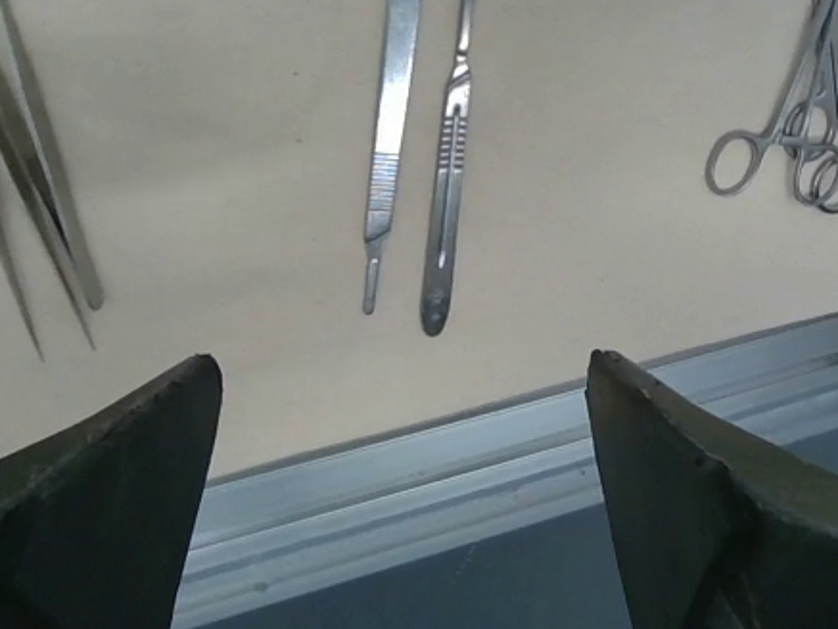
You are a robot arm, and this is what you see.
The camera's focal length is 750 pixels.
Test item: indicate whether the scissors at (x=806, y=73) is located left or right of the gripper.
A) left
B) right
B)
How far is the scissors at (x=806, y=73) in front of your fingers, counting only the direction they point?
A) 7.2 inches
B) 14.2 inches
A)
